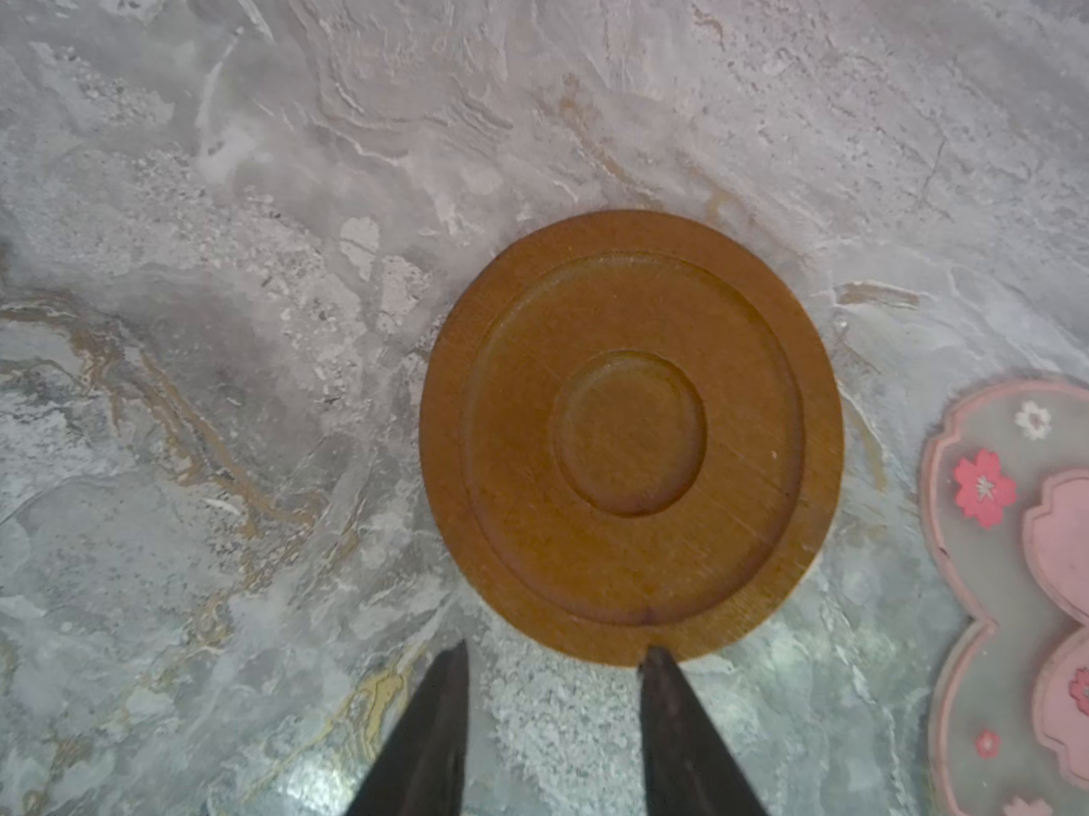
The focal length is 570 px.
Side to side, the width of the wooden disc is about 11 cm.
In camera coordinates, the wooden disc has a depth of 15 cm.
